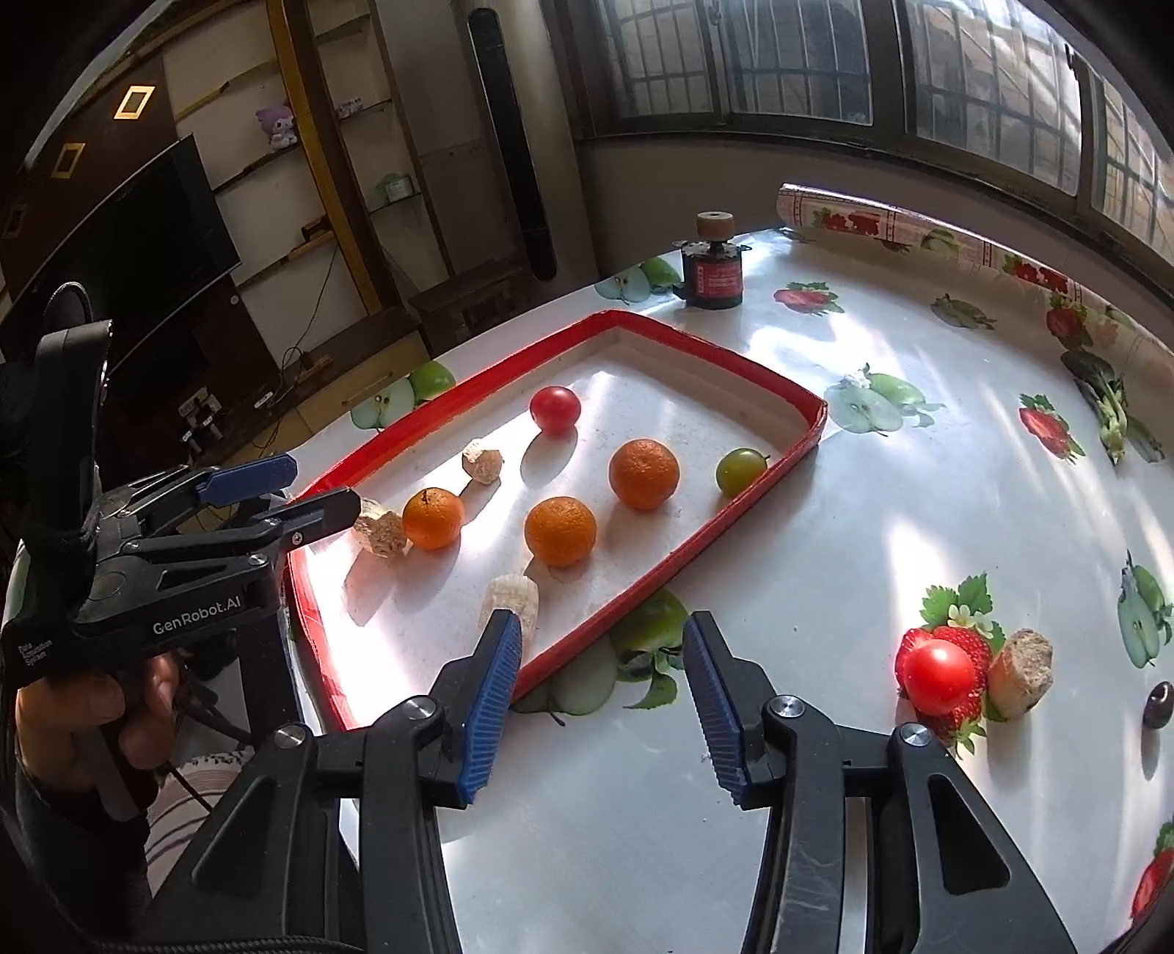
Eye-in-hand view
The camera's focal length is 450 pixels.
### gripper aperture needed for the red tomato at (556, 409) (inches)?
1.2

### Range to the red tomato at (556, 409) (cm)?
28.0

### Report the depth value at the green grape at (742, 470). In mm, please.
225

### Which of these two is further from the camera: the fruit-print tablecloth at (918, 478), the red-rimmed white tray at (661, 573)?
fruit-print tablecloth

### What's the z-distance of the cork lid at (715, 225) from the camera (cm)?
33.4

